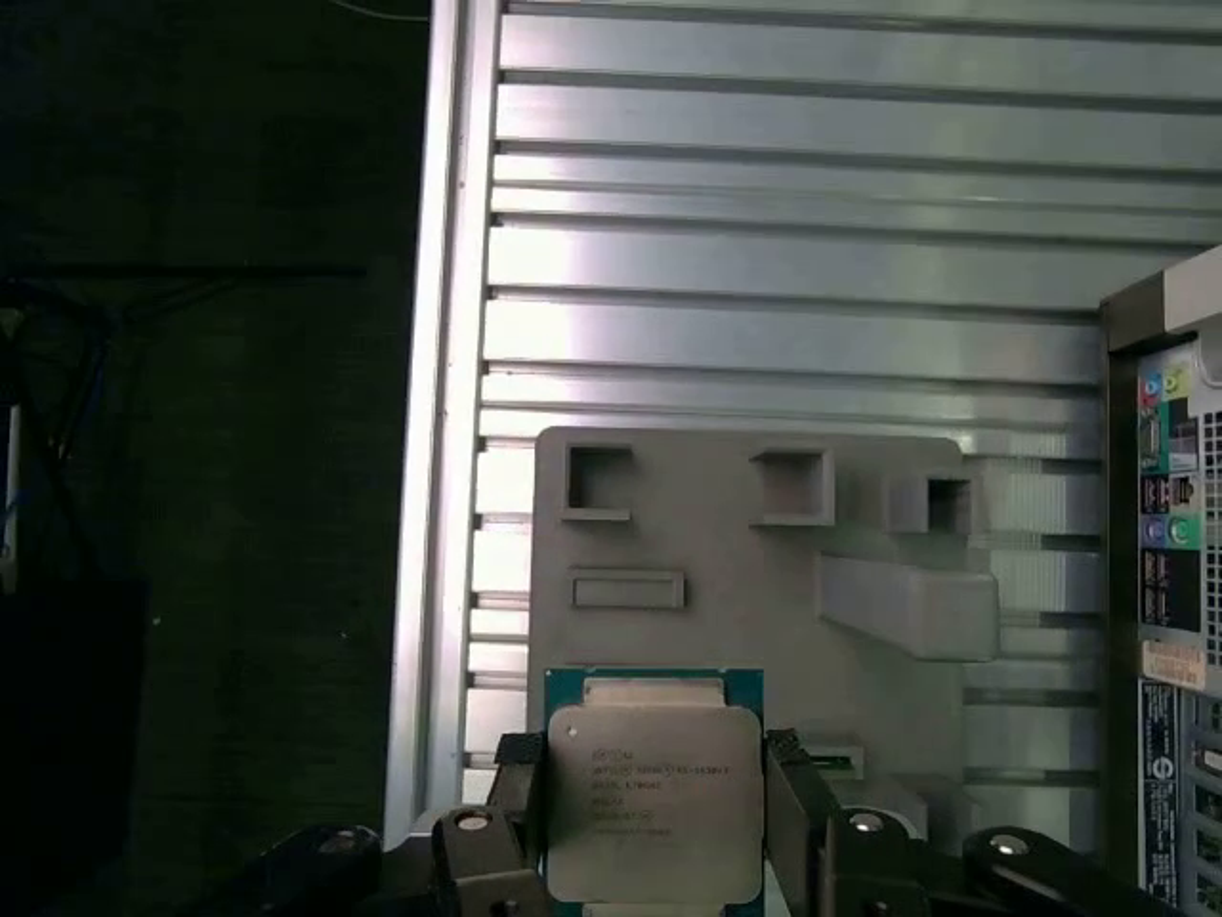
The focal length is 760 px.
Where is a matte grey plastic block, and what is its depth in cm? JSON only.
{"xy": [930, 612], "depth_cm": 24.2}
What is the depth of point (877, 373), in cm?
39.7
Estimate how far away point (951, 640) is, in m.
0.24
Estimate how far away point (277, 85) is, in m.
1.28
